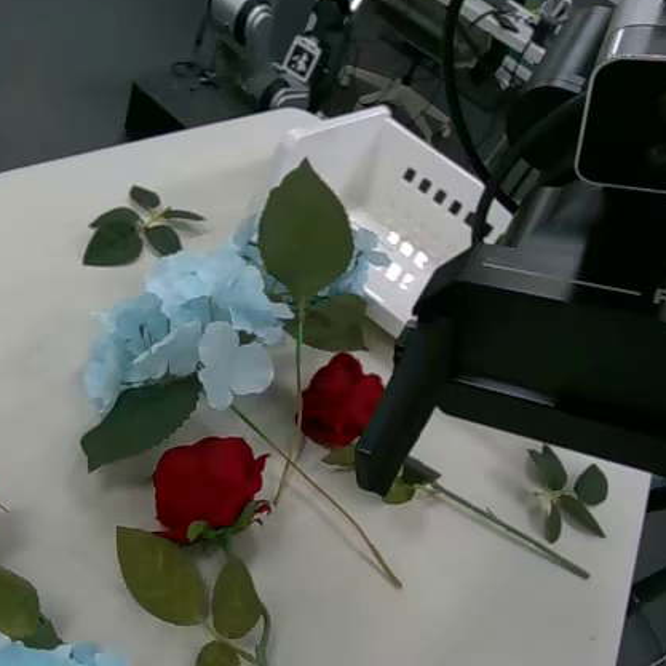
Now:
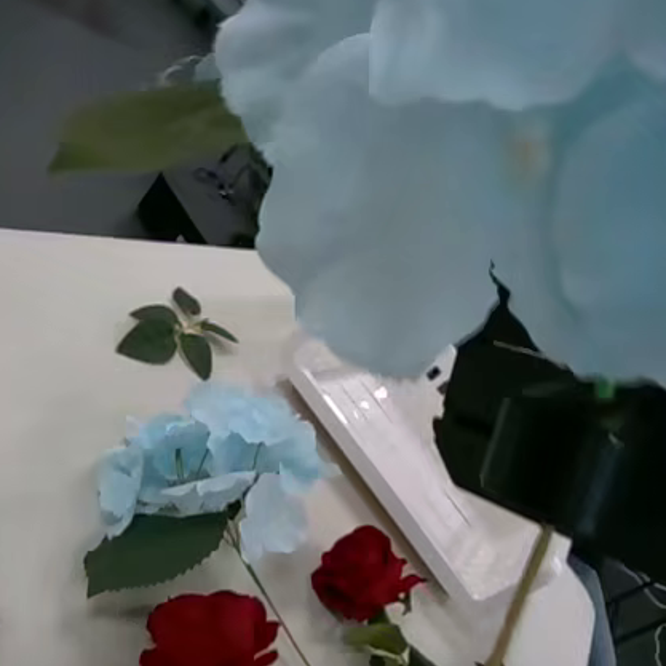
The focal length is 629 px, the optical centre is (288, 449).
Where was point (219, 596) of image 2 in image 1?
[204, 443]
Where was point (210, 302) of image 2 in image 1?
[170, 190]
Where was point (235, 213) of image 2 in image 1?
[222, 96]
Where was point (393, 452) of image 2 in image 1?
[396, 283]
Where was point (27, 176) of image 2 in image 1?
[9, 133]
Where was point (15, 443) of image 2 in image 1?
[4, 365]
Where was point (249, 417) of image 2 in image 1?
[195, 277]
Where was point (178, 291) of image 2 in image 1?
[134, 189]
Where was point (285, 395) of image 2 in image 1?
hidden
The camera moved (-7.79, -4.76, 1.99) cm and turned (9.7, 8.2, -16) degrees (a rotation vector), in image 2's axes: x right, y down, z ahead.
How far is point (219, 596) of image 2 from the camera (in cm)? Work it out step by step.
Match in image 1: (204, 443)
Lens distortion: small
Without the rotation = (204, 443) rotated by (-9.7, -8.2, 16) degrees = (100, 514)
Shift in x = 100 − 219 = -119 px
Pixels from centre = 100 − 288 = -188 px
Depth = (focal length × move right − pixels from centre × move ahead) / shift = (629 × (-7.79) − (-188) × 1.99) / (-119) = (-4899.91 − (-374.12)) / (-119) = -4525.79 / (-119) = 38.0 cm
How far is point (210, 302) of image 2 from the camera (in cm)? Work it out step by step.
Match in image 1: (170, 190)
Lens distortion: small
Without the rotation = (170, 190) rotated by (-9.7, -8.2, 16) degrees = (145, 267)
Shift in x = 145 − 210 = -65 px
Pixels from centre = 145 − 288 = -143 px
Depth = (focal length × move right − pixels from centre × move ahead) / shift = (629 × (-7.79) − (-143) × 1.99) / (-65) = (-4899.91 − (-284.57)) / (-65) = -4615.34 / (-65) = 71.0 cm
